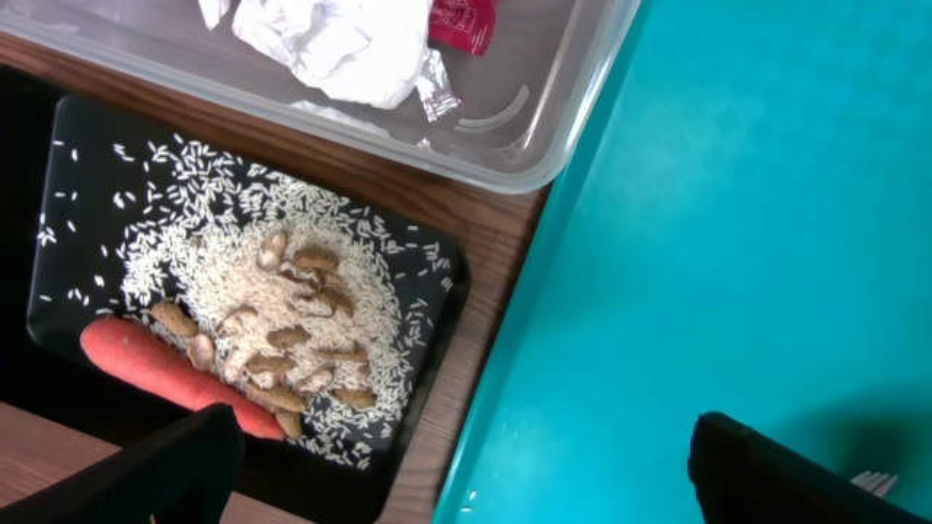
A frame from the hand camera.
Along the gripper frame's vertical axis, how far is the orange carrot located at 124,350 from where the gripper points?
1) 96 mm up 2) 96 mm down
2
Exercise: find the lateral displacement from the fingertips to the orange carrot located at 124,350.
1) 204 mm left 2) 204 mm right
1
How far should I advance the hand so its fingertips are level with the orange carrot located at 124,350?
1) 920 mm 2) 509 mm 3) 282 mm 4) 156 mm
4
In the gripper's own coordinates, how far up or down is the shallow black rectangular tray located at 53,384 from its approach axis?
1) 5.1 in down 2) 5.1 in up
1
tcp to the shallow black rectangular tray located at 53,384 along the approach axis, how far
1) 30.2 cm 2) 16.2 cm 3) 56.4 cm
2
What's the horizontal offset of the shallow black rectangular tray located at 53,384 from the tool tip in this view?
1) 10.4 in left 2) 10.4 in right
1
